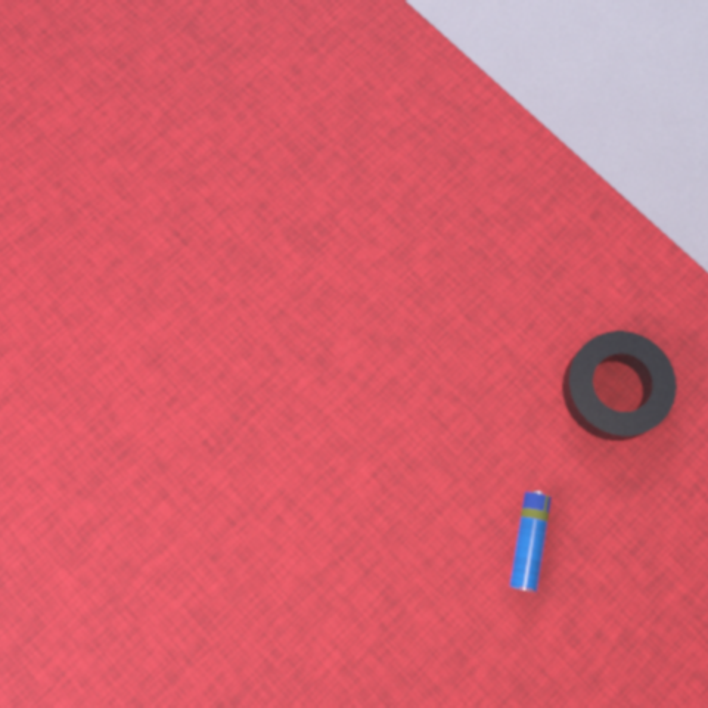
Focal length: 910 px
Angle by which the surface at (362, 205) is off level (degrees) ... 0
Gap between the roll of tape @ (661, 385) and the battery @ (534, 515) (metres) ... 0.04
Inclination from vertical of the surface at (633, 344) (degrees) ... 90
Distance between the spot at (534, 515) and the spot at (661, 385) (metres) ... 0.10
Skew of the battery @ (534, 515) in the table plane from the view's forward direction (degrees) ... 16
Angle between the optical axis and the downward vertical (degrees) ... 14
